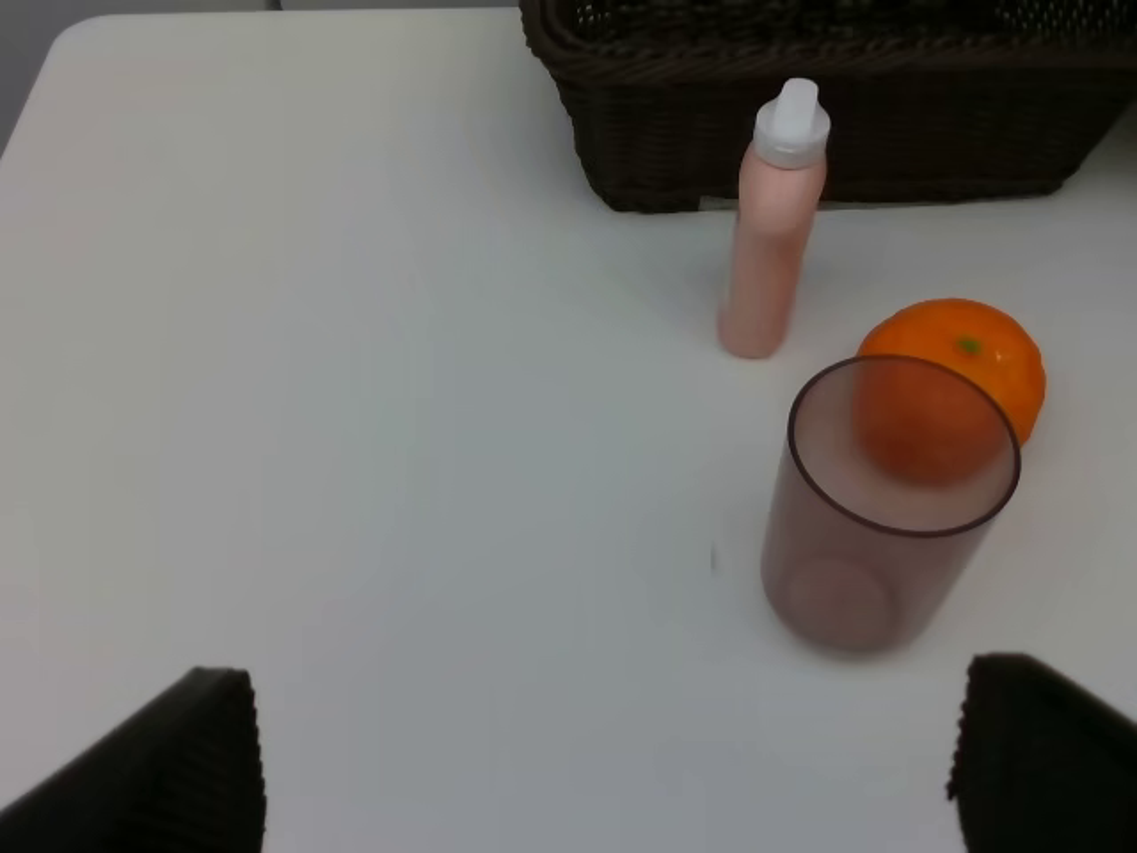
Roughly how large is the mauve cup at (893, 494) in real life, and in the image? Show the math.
Real size ≈ 10.5 cm
Edge pixels: (863, 651), (920, 362)
Size in pixels = √((920 - 863)² + (651 - 362)²) = 295 px
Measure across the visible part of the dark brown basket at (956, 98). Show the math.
Real size ≈ 24.8 cm
Edge pixels: (565, 106), (1123, 106)
Size in pixels = 1123 - 565 = 558 px
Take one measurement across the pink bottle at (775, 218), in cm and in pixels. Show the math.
Real size ≈ 2.9 cm
Edge pixels: (739, 210), (810, 227)
Size in pixels = √((810 - 739)² + (227 - 210)²) = 73 px
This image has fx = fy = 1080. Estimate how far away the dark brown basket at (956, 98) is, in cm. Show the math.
Distance = focal length · real size / size in pixels = 1080 · 24.8 / 558 = 48.0 cm
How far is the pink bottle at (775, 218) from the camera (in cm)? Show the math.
Distance = focal length · real size / size in pixels = 1080 · 2.9 / 73 = 42.9 cm
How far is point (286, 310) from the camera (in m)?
0.502
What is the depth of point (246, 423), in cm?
46.5
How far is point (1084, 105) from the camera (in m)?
0.482
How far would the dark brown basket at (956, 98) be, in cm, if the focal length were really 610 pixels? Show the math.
Distance = focal length · real size / size in pixels = 610 · 24.8 / 558 = 27.1 cm
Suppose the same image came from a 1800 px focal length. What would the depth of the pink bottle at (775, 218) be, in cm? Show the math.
Distance = focal length · real size / size in pixels = 1800 · 2.9 / 73 = 71.5 cm
